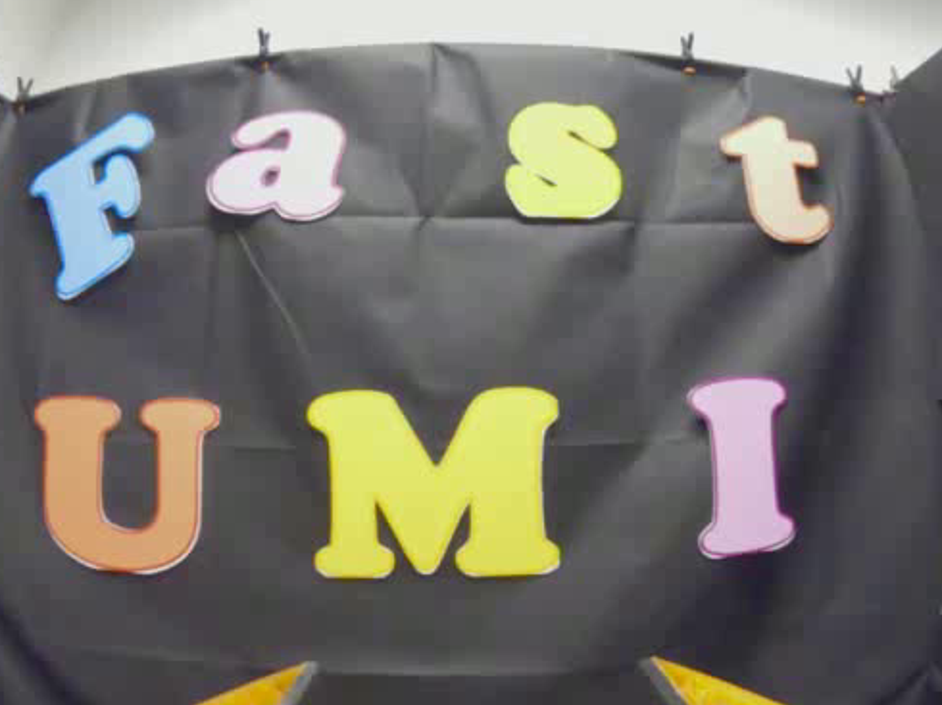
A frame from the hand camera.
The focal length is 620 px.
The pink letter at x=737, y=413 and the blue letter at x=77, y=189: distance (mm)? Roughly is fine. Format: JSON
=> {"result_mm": 1202}
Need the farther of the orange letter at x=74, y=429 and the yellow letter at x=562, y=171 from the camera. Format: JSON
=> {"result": "yellow letter"}
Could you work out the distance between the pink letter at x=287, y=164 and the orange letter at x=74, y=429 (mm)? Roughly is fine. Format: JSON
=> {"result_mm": 595}
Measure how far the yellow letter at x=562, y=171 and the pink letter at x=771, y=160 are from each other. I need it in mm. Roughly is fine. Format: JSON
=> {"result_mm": 427}
